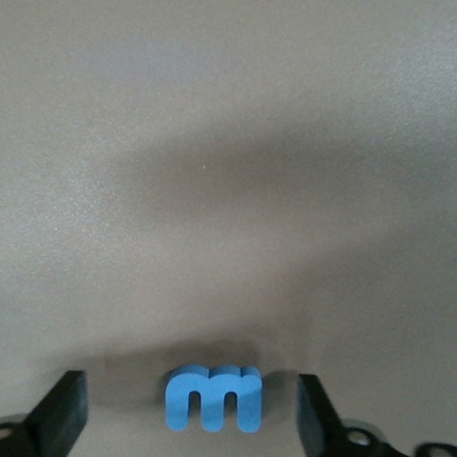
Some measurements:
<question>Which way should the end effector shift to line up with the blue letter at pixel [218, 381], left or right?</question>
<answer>right</answer>
